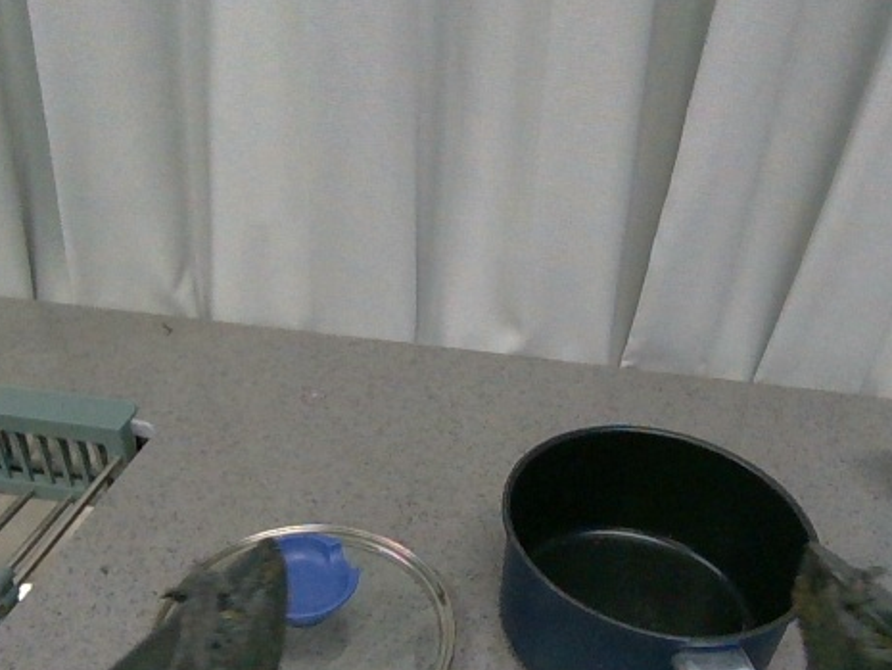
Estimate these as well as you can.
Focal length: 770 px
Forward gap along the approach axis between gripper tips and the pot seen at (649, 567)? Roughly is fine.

30 centimeters

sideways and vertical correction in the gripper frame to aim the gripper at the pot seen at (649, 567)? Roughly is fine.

Right 11 centimeters and down 25 centimeters

